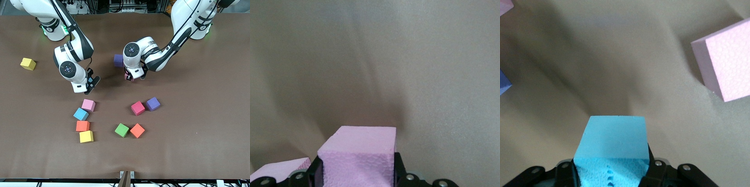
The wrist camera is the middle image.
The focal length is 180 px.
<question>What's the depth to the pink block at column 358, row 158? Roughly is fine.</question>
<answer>The pink block at column 358, row 158 sits about 128 mm away.</answer>
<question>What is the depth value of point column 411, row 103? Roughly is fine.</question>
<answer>I'd estimate 178 mm.</answer>
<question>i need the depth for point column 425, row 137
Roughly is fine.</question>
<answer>About 181 mm.</answer>
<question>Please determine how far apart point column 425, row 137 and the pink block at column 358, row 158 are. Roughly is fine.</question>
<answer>That's roughly 83 mm.</answer>
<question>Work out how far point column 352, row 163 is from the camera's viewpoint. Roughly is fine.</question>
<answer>Depth: 128 mm.</answer>
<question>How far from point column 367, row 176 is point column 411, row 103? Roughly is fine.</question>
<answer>It comes to 83 mm.</answer>
